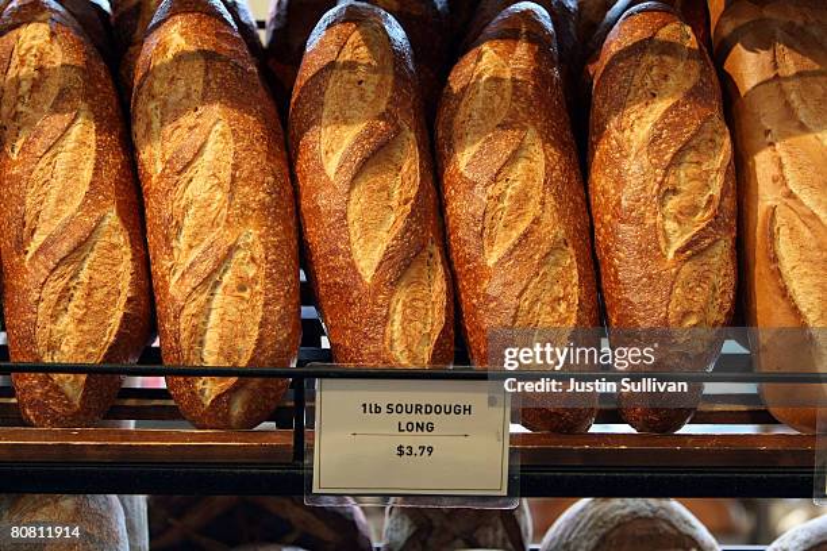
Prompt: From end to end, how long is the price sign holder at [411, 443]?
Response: About 4.6 inches.

